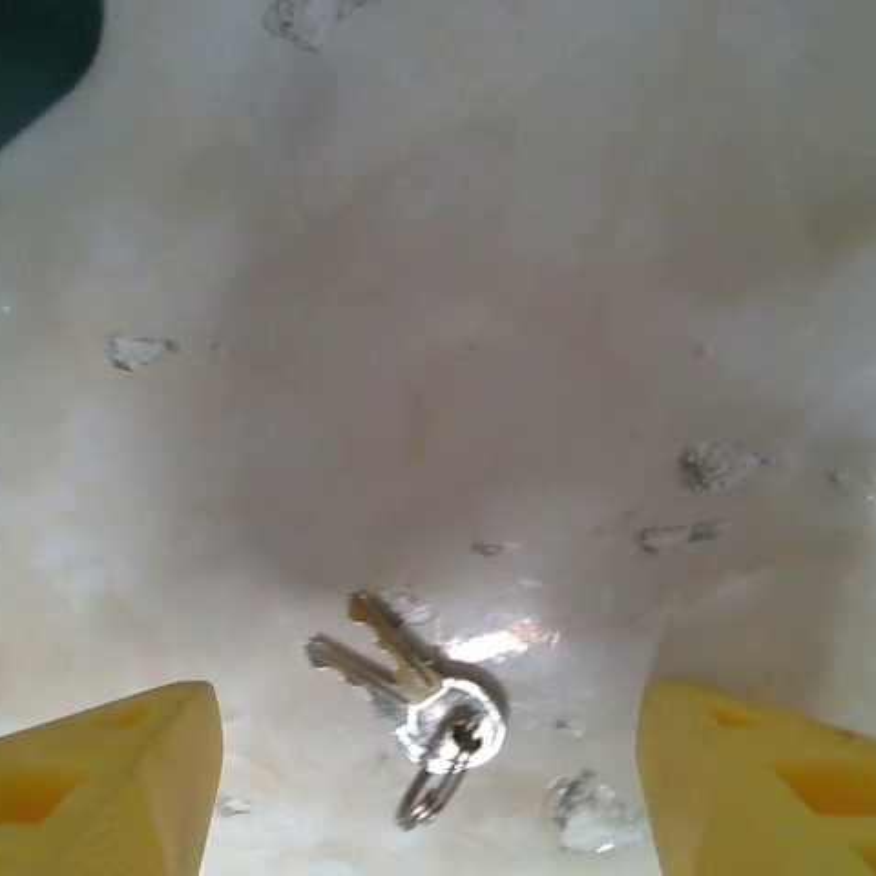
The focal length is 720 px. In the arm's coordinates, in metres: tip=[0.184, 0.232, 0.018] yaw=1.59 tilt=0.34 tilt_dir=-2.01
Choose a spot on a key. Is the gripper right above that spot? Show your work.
Key: pixel (411, 677)
Going straight down, the gripper lands at: (456, 661)
Error right in the picture ≈ -0.006 m
Error up in the picture ≈ -0.004 m
Picture right, in the arm's axes = (cos(yaw), sin(yaw)) = (cos(1.59), sin(1.59)) = (-0.019, 1.000)
Picture up, in the arm's axes = (-sin(yaw), cos(yaw)) = (-1.000, -0.019)
Move = error right × picture right + error up × picture up = -0.006 × (-0.019, 1.000) + (-0.004) × (-1.000, -0.019) = (0.004, -0.006) m
New position = tip + move = (0.184, 0.232) + (0.004, -0.006) = (0.188, 0.226) m
Length of the move = √(0.004² + (-0.006)²) = 0.007 m
Lined up (within 0.02 m)? 0.007 < 0.02, so yes
